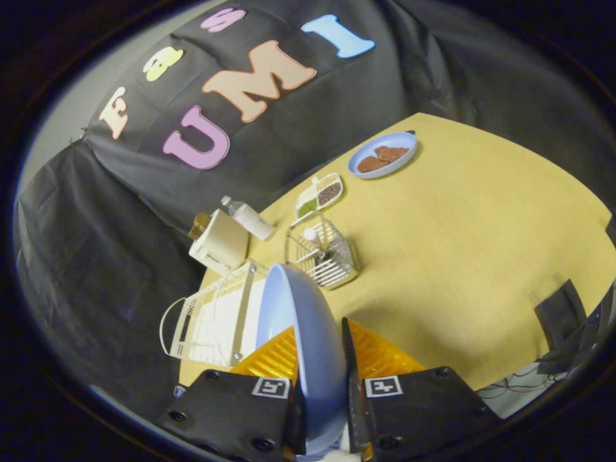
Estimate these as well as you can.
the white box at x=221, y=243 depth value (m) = 0.614
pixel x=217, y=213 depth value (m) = 0.716
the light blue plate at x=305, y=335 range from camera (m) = 0.085
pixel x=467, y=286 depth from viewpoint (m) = 0.199
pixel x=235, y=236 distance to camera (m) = 0.692
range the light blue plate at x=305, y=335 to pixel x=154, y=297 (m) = 1.007
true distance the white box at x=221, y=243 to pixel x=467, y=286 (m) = 0.623
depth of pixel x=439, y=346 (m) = 0.171
